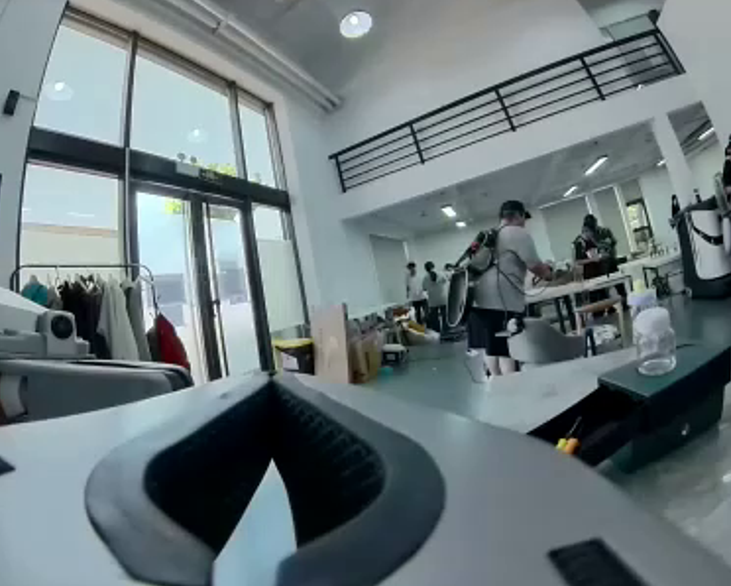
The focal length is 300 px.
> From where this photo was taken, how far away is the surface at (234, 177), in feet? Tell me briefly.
10.7 feet from the camera.
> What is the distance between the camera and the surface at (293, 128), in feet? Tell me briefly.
About 13.9 feet.
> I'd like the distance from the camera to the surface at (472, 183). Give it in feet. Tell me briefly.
Roughly 15.2 feet from the viewpoint.
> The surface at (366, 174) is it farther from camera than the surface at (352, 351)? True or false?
True.
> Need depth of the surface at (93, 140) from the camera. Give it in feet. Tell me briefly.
About 5.5 feet from the camera.
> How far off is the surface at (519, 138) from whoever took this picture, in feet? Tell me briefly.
13.0 feet from the camera.
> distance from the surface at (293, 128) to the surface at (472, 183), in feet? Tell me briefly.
10.0 feet
